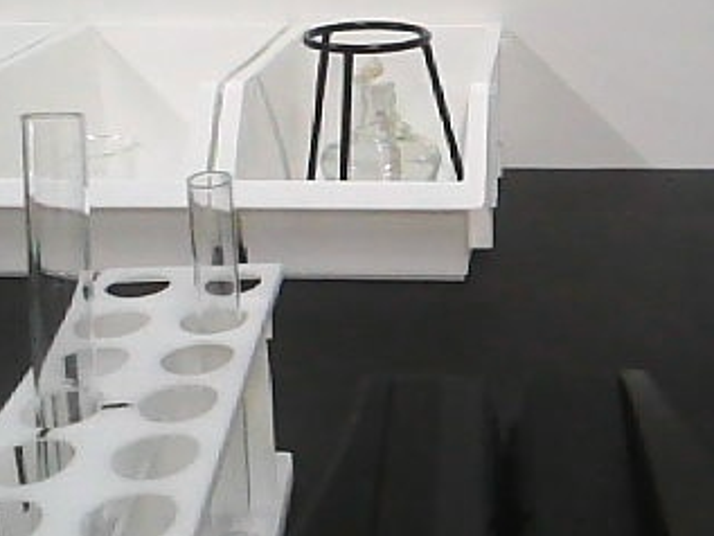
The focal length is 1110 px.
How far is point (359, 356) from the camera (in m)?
0.569
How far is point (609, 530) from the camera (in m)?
0.088
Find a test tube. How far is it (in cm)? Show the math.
Pixel: (57, 199)
Opposite edges: (53, 112), (65, 425)
Span in the image = √((65 − 53)² + (425 − 112)²) = 313 px
True span ≈ 9.1 cm
Distance = focal length × true span ÷ span in the image = 1110 × 9.1 ÷ 313 = 32.3 cm
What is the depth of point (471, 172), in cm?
62.8
